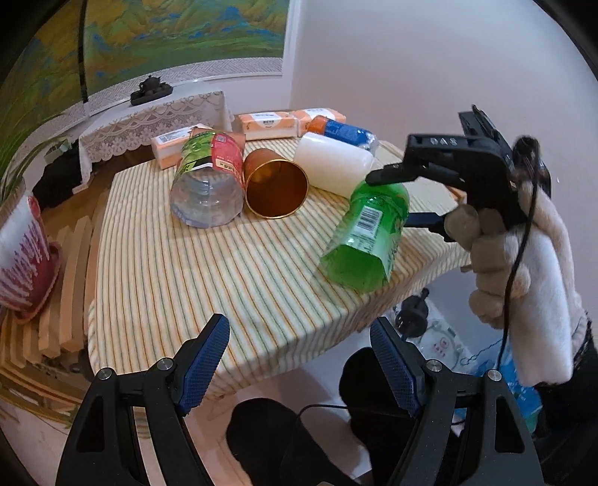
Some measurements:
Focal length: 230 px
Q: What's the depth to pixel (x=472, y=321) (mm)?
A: Maybe 850 mm.
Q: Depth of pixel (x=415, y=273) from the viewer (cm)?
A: That's 23.9 cm.
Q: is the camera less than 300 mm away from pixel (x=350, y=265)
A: yes
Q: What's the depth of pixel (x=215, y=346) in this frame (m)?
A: I'd estimate 0.094 m.
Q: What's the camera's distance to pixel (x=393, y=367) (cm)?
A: Around 8.3 cm.
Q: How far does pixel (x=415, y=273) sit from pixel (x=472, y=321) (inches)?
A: I'd say 39.0 in.
